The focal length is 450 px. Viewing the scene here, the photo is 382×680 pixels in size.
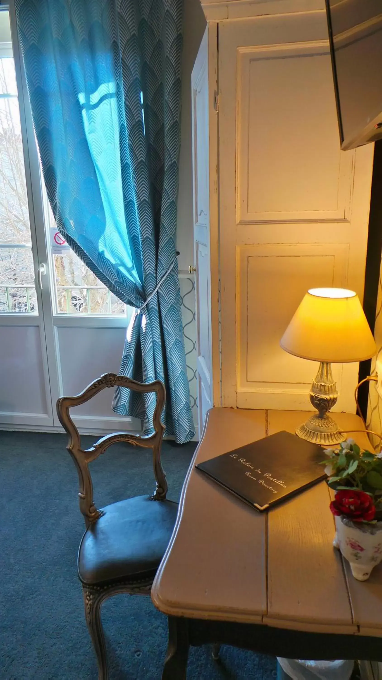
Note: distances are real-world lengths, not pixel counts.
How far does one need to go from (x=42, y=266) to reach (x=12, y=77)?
1093 millimetres

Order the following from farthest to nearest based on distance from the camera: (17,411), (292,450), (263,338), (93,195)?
(17,411) → (93,195) → (263,338) → (292,450)

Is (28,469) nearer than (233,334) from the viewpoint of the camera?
No

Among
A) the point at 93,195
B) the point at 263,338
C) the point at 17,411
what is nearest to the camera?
the point at 263,338

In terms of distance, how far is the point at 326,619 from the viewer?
754 mm

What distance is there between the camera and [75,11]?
7.49 ft

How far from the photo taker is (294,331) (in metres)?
1.24

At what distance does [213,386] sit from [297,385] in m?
0.29

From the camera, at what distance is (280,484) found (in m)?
1.09

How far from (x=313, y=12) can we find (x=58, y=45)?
1.63 metres

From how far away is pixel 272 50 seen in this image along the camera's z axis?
127 cm

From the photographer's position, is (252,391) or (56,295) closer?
(252,391)

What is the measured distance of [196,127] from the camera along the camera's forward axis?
1.79 m

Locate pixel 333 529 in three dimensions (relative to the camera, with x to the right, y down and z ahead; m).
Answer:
(0.31, 0.41, 0.96)

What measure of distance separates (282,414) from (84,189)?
1731 mm

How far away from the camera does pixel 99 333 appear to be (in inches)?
111

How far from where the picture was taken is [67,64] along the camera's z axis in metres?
2.35

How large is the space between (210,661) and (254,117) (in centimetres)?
173

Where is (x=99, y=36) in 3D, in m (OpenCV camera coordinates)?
(-0.47, -1.57, 2.31)

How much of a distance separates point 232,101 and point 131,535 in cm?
137

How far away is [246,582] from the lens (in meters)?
0.82

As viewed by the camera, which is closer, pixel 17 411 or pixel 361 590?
pixel 361 590

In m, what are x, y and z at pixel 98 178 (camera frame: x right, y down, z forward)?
(-0.52, -0.90, 2.48)
